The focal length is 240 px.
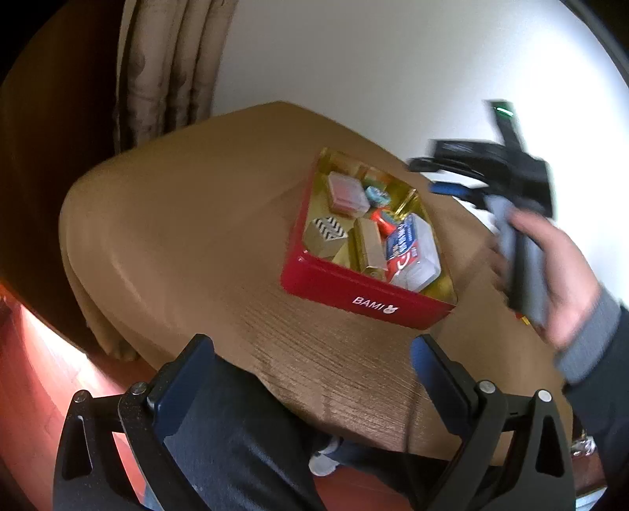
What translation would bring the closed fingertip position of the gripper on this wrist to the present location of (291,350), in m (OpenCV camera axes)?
(-0.020, 0.042, 0.078)

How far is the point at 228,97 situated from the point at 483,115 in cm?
78.6

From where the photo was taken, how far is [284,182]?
1.170 ft

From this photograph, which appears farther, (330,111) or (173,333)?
(330,111)

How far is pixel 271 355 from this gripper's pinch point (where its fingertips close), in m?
0.088

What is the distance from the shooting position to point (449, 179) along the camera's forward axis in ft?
1.847

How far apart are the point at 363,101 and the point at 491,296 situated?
561 mm

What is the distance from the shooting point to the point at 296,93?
0.579 meters

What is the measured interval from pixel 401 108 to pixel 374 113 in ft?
0.245

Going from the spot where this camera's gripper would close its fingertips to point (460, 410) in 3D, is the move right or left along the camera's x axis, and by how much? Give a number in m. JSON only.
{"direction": "right", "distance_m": 0.048}

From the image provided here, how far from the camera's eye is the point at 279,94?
599 millimetres

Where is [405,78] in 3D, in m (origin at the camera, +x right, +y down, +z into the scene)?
(0.215, -0.439, 0.415)

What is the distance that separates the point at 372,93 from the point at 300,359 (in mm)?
610

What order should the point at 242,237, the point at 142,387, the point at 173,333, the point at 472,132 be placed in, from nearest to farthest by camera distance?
the point at 142,387 → the point at 173,333 → the point at 242,237 → the point at 472,132

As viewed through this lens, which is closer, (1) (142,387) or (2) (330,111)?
(1) (142,387)

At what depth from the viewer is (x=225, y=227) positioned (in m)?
0.267

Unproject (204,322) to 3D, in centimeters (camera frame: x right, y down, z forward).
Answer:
(-9.8, 5.1, 19.7)

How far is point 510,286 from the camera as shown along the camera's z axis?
19.2 centimetres

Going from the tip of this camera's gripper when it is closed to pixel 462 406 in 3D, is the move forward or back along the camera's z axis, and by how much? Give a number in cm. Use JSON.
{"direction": "back", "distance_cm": 7.4}

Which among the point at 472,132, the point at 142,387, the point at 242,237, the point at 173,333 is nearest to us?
the point at 142,387

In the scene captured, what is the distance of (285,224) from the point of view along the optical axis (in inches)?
12.02

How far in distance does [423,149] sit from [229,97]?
2.139 feet

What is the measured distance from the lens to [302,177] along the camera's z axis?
38.4 centimetres

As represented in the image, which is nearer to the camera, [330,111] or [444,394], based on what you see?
[444,394]

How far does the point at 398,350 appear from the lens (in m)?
0.247

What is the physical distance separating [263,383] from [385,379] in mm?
123

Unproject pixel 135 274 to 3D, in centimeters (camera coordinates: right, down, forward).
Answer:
(-18.1, 1.0, 19.8)
